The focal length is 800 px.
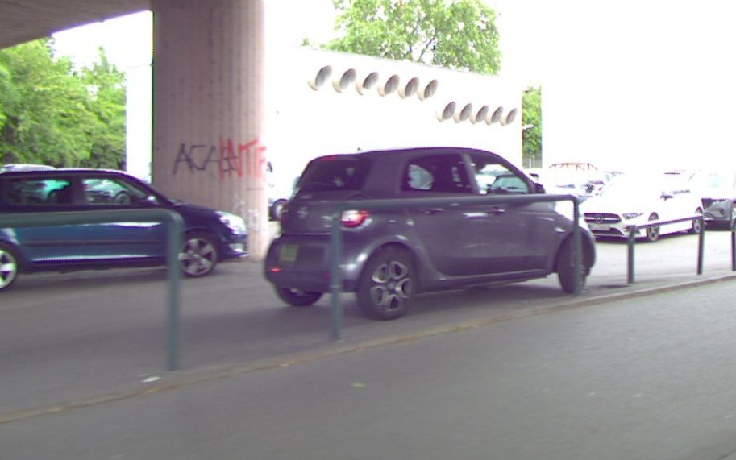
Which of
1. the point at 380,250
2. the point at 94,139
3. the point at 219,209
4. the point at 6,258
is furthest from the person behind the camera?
the point at 94,139

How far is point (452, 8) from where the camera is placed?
57260 mm

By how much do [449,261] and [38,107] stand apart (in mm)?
50003

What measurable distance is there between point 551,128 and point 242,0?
59894 millimetres

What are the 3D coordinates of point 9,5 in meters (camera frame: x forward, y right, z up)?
(15.92, -6.99, 4.26)

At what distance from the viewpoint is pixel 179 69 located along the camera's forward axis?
1321 cm

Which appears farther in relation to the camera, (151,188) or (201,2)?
(201,2)

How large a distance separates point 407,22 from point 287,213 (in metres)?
57.3

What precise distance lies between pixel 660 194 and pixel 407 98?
2339 cm

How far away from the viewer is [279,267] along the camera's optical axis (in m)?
7.76

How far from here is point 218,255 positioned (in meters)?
11.5

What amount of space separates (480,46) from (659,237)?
4351 centimetres

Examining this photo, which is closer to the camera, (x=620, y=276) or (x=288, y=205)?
(x=288, y=205)

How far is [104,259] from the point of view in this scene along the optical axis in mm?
10662

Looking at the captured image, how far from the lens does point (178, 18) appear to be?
13.1 metres

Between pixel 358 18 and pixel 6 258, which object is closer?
pixel 6 258

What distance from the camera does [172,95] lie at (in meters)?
13.3

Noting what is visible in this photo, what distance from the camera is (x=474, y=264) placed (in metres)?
7.57

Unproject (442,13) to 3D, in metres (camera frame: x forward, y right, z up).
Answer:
(54.88, 5.27, 14.67)

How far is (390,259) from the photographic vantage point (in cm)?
699

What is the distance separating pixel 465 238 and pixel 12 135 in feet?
172

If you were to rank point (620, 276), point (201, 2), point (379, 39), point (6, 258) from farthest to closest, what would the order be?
1. point (379, 39)
2. point (201, 2)
3. point (6, 258)
4. point (620, 276)

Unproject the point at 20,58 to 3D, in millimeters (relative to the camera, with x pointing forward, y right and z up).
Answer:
(50232, -21259, 10207)
